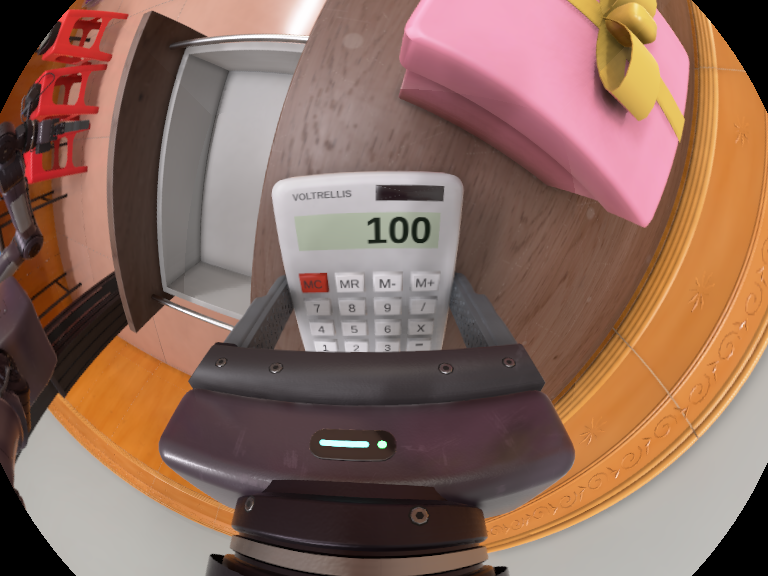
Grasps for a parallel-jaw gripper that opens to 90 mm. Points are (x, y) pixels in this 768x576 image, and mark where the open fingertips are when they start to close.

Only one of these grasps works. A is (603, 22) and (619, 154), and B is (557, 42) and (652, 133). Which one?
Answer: B

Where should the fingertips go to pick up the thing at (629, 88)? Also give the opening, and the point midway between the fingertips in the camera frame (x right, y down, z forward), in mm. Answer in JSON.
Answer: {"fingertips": [[555, 16], [655, 134]], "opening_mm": 66, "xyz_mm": [88, -79, 42]}

